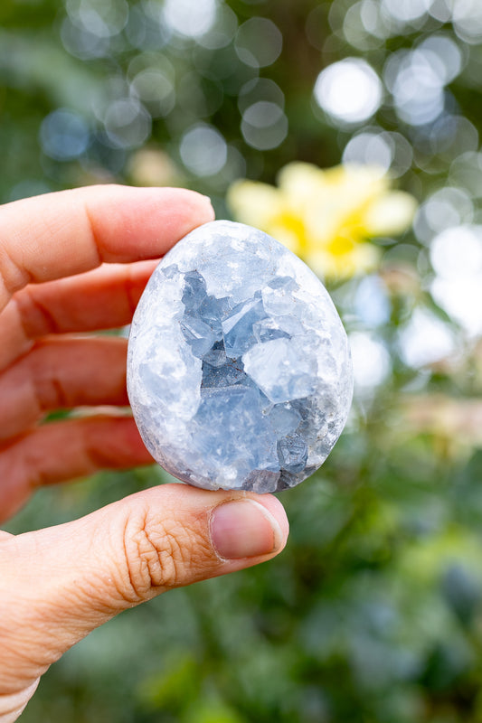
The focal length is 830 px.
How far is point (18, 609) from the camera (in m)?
0.175
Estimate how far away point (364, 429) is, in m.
0.263
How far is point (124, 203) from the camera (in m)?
0.221
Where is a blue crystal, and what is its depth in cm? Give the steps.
Location: (239, 362)
Endpoints: (214, 221), (258, 490)
Size in pixels = √((258 - 214)² + (490 - 221)²) = 273 px
Actual size ≈ 6.0 cm
Distance = focal length · actual size / size in pixels = 830 · 6.0 / 273 = 18.2 cm
